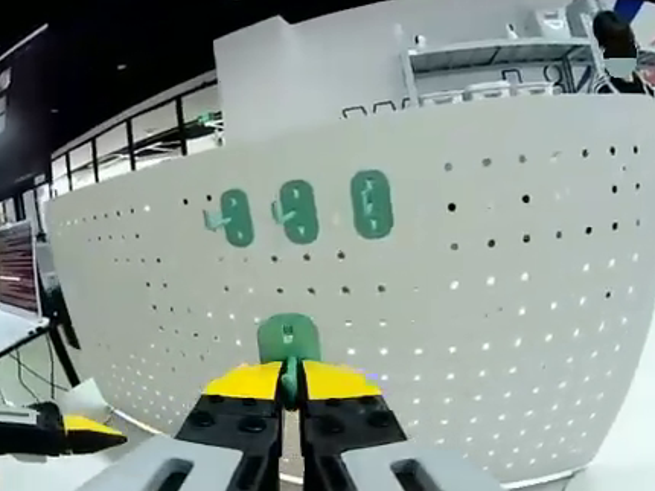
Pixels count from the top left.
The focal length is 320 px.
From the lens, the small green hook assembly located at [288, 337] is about 0.128 m away.
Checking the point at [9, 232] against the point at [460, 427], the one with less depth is the point at [460, 427].
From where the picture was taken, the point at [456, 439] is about 0.238 m away.
